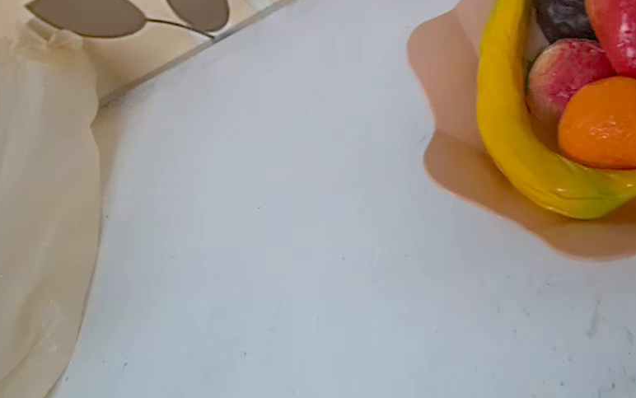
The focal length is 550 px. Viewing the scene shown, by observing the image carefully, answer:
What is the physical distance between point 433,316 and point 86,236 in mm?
399

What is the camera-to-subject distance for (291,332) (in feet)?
1.34

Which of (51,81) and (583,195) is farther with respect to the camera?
(51,81)

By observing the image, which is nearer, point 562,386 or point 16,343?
point 562,386

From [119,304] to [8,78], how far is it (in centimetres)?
23.7

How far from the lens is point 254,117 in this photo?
1.758 feet

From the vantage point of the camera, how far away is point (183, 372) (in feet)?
1.51

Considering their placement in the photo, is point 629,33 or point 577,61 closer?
point 629,33

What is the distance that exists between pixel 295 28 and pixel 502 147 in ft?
1.06

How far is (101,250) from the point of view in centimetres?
59.9

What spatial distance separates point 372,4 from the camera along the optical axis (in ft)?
1.62

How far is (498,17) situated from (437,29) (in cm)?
4.4

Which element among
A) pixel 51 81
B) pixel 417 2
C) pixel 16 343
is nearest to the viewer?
pixel 417 2

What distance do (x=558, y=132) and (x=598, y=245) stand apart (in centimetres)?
6.2

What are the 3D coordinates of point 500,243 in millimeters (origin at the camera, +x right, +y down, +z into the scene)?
(115, 25, 332)

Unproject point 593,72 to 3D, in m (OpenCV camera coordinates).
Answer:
(0.155, -0.066, 0.283)

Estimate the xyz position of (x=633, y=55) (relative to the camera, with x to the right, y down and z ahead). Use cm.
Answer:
(16.1, -6.8, 25.2)

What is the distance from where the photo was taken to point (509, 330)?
1.015ft

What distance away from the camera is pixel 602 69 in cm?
28.2

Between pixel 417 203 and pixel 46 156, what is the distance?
1.241ft

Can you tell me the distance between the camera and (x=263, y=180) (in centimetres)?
49.2

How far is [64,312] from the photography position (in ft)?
1.84

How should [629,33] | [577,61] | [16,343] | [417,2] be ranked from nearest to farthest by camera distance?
[629,33]
[577,61]
[417,2]
[16,343]
